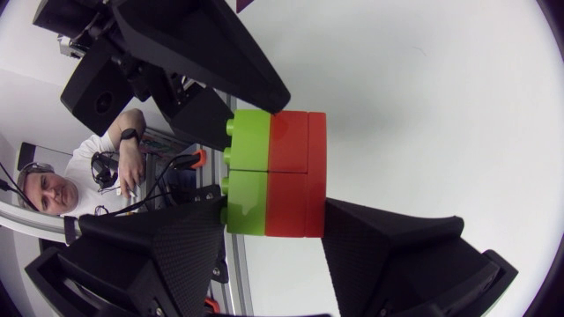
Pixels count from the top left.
**Is the breadth of the small green brick at (248, 181) smaller than 1 cm?**
no

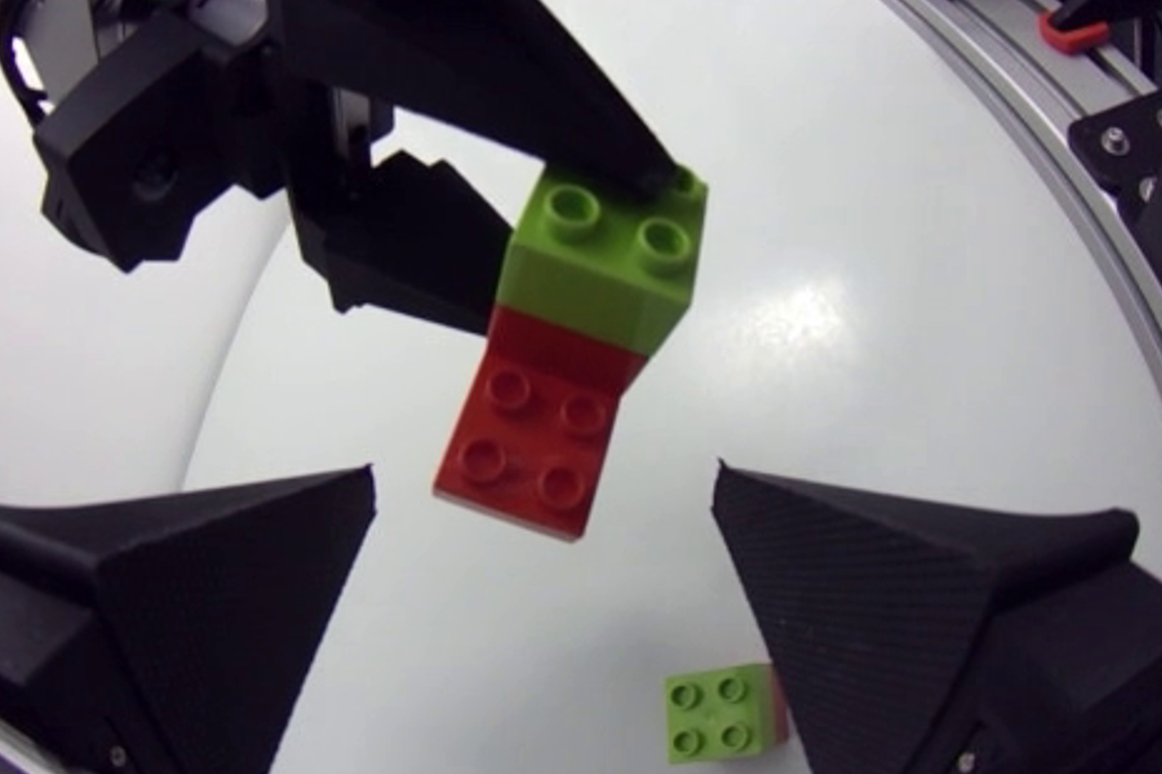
**Is the breadth of the red duplo brick at (524, 459) smaller than 1 cm?**
no

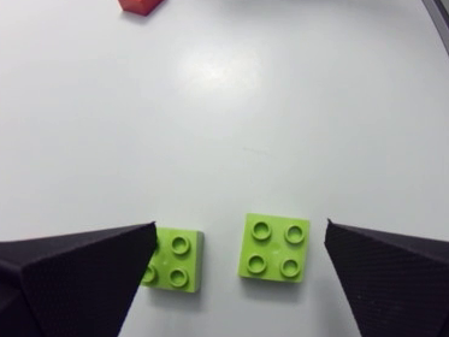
**Is the breadth of the lime green brick at (273, 246) smaller than 1 cm?**
no

